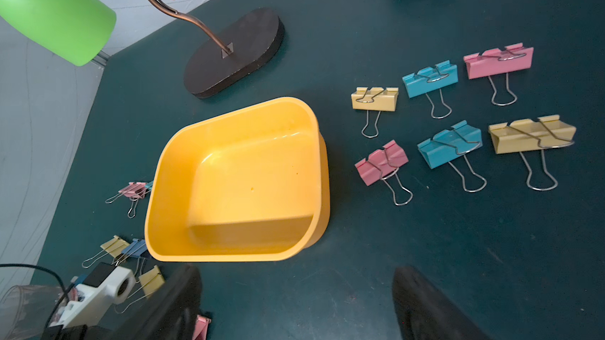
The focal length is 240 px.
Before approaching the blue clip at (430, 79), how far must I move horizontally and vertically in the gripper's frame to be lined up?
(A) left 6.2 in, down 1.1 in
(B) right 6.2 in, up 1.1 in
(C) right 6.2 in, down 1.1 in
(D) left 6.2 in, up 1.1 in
B
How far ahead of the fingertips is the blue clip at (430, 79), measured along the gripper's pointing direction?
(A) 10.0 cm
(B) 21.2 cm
B
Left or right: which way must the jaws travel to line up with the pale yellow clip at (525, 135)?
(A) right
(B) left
A
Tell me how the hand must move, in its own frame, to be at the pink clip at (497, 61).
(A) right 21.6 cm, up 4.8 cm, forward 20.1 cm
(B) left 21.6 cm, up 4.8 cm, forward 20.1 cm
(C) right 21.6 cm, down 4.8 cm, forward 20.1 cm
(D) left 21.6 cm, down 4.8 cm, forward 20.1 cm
A
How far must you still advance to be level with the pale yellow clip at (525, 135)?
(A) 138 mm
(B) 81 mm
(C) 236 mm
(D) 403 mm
A
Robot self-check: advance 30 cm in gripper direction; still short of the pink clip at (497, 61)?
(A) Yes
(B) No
B
